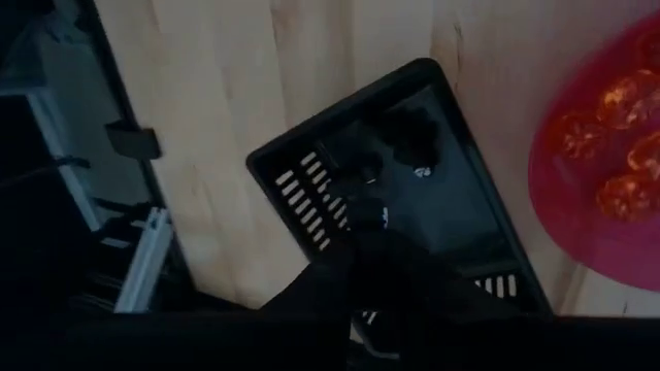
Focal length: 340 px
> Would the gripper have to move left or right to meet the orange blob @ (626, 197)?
Confirmed: right.
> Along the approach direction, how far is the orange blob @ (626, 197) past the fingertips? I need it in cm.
Roughly 5.3 cm.
